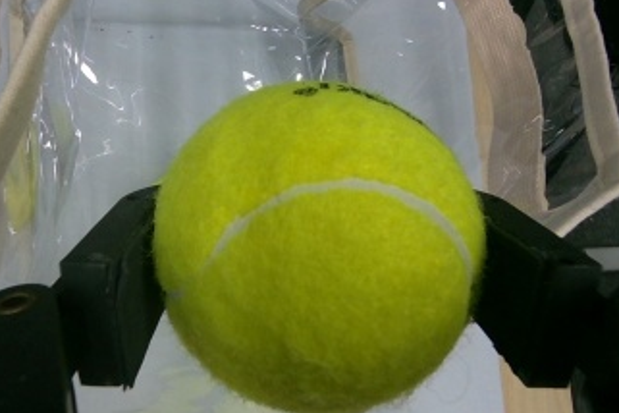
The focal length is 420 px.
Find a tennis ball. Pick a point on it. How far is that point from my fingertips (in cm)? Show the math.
Where the fingertips would meet: pixel (306, 213), depth ≈ 11.2 cm
Tennis ball: pixel (321, 222), depth ≈ 6.3 cm
Forward = object depth − fingertip depth = 6.3 − 11.2 = -4.9 cm
Right of the fingertips ≈ -0.2 cm
Down from the fingertips ≈ -0.1 cm
Straight-line distance = √(forward² + right² + down²) = √((-4.9)² + (-0.2)² + (-0.1)²) = 4.9 cm
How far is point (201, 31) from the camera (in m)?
0.316
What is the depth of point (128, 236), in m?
0.074
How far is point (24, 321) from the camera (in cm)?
5.9
